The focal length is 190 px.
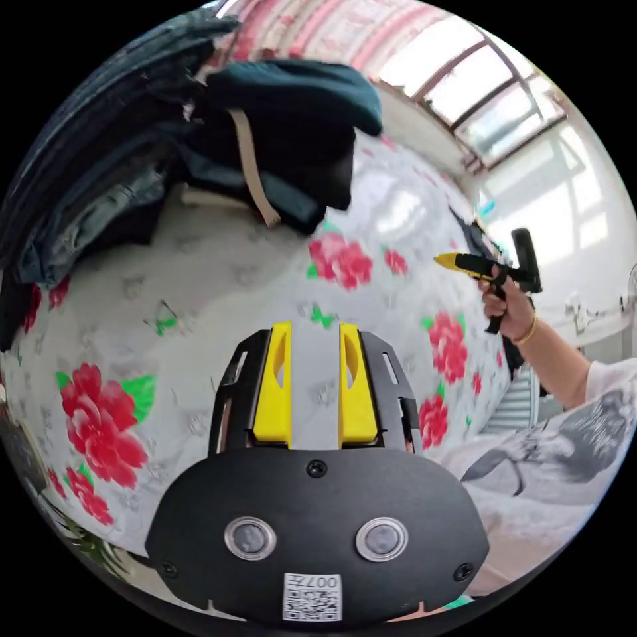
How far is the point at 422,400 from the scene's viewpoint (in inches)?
10.69

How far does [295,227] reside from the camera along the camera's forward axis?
0.904 ft

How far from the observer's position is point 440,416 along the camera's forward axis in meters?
0.278
